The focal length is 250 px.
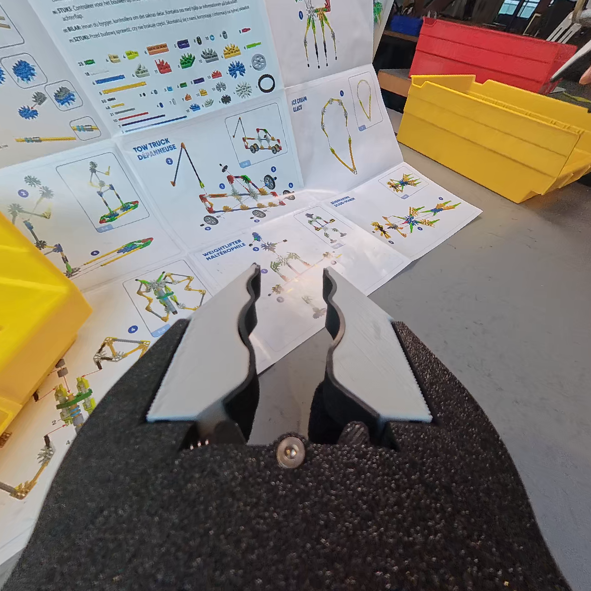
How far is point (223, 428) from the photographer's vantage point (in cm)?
6.0

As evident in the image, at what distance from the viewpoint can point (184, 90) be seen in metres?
0.240

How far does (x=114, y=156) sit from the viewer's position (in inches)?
9.54

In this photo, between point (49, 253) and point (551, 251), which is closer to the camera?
point (49, 253)

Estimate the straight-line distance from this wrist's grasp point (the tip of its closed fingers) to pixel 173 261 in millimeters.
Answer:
147

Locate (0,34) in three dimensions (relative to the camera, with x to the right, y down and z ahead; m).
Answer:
(-0.198, -0.175, 0.167)

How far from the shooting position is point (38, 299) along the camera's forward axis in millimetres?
142

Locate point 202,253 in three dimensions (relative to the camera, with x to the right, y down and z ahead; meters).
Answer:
(-0.094, -0.042, 0.250)

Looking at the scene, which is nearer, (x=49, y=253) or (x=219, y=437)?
(x=219, y=437)

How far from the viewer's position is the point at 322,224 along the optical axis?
30.5 cm

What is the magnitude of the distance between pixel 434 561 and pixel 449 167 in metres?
0.543

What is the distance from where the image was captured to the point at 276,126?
298mm

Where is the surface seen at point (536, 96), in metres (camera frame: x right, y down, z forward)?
(0.436, -0.360, 0.448)

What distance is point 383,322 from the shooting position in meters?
0.095

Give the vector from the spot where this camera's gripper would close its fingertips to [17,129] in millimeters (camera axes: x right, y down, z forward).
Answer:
(-222, -119, 46)

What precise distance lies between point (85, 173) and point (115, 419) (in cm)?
27.6

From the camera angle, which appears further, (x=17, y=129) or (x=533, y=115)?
(x=533, y=115)

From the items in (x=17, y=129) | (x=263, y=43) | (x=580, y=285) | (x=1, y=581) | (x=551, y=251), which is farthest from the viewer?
(x=551, y=251)

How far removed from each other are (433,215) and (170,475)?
394 millimetres

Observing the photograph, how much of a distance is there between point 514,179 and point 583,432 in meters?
0.360

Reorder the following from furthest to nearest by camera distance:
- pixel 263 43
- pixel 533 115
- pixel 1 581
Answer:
pixel 533 115, pixel 263 43, pixel 1 581

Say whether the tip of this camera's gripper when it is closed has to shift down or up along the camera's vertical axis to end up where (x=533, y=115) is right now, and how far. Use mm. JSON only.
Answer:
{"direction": "up", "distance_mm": 318}

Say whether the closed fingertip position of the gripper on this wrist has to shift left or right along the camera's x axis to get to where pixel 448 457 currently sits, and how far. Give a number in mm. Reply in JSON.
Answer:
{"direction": "right", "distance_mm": 34}

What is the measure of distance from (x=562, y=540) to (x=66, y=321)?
0.313 m

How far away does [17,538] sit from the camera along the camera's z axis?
11.7 centimetres

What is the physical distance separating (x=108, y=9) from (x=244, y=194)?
0.560 ft

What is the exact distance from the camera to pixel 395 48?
2.316m
